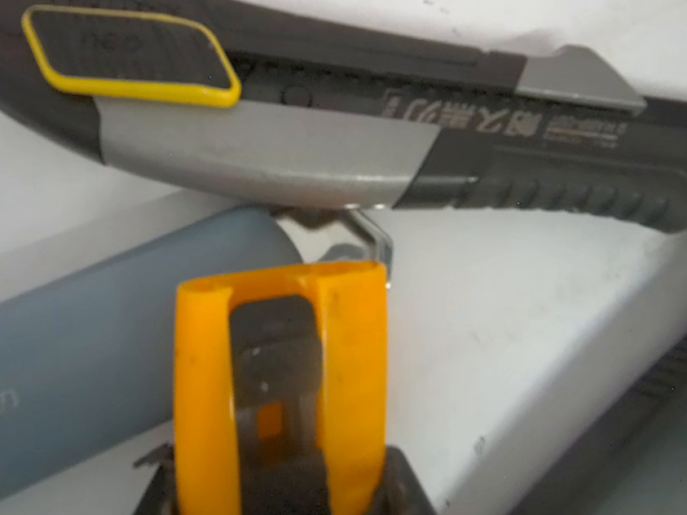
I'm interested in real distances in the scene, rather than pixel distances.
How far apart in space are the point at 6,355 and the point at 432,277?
0.07 m

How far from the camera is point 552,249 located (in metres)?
0.12

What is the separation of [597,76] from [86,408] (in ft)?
0.35

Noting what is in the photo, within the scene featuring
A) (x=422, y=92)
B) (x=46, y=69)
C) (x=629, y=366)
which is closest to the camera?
(x=46, y=69)

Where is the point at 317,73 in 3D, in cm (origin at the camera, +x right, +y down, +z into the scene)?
(-0.5, -3.0, 9.3)

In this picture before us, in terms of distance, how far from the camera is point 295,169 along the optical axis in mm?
89

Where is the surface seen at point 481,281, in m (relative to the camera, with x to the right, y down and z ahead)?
(0.026, 0.004, 0.113)

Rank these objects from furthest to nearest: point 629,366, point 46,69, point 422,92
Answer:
point 629,366
point 422,92
point 46,69

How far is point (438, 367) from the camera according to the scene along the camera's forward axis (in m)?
0.11

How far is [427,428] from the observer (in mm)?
111

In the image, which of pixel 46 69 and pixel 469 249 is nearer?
pixel 46 69

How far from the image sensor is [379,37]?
9.7 centimetres

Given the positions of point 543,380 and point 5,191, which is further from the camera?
point 543,380

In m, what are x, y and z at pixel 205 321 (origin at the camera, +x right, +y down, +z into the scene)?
(-0.018, 0.007, 0.071)

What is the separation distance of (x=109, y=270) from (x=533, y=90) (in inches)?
3.18

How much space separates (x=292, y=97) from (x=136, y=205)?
0.04 meters

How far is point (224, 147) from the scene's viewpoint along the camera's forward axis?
86mm

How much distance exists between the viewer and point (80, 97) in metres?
0.08

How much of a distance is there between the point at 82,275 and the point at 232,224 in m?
0.03

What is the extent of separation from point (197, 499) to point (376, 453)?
0.080ft

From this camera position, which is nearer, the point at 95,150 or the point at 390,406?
the point at 95,150

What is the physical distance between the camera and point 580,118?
0.10 metres

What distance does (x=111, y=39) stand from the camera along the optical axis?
0.08 m
